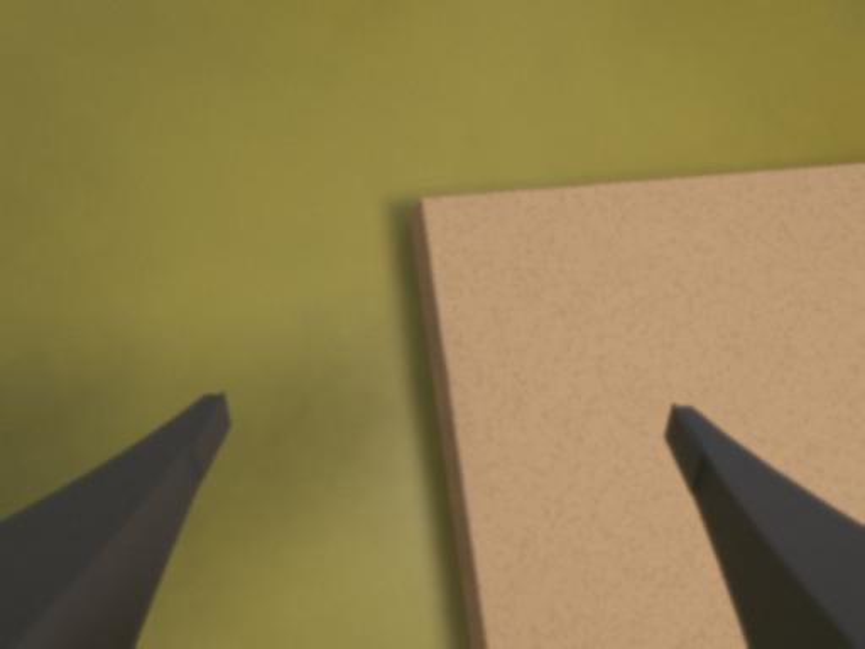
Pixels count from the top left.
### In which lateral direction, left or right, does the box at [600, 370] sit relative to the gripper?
right

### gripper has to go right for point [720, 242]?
yep

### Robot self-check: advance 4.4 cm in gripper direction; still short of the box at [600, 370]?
yep

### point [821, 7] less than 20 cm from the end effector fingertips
nope

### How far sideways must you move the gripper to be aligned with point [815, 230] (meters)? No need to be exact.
0.14 m right

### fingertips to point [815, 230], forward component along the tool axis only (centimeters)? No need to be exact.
approximately 13 cm

